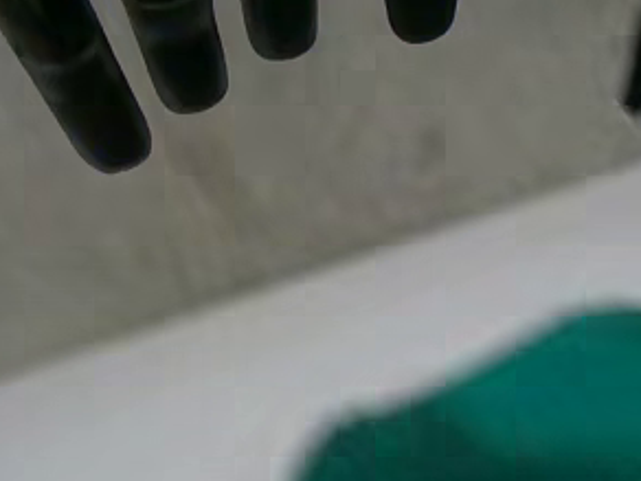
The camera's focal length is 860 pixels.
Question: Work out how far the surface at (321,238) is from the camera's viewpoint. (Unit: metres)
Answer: The z-distance from the camera to the surface at (321,238) is 0.696 m.

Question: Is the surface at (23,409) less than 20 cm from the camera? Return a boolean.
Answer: false

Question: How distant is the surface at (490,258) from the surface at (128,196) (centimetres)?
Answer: The estimated distance from the surface at (490,258) to the surface at (128,196) is 26.2 cm.

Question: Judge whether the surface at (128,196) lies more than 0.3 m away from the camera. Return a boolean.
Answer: true

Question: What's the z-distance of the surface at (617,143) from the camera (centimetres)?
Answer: Measured from the camera, the surface at (617,143) is 77.5 cm away.

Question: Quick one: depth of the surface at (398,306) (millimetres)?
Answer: The estimated depth of the surface at (398,306) from the camera is 561 mm.

